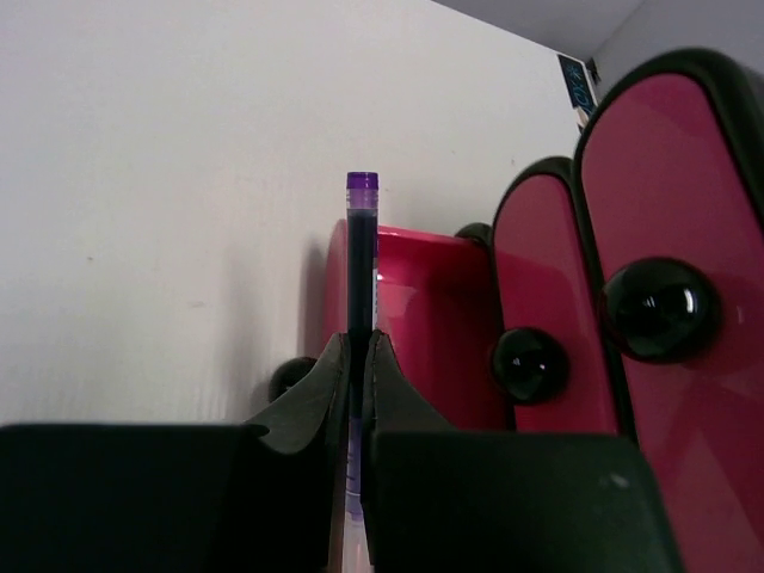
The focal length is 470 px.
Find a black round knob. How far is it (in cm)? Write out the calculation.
Position in the image: (659, 310)
Endpoints: (659, 258), (659, 362)
Span in the image = 362 − 258 = 104 px
Physical span ≈ 3.0 cm
Depth = focal length × physical span / span in the image = 470 × 3.0 / 104 = 13.6 cm
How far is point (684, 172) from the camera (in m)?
0.14
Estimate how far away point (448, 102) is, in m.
0.38
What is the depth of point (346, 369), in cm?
11.3
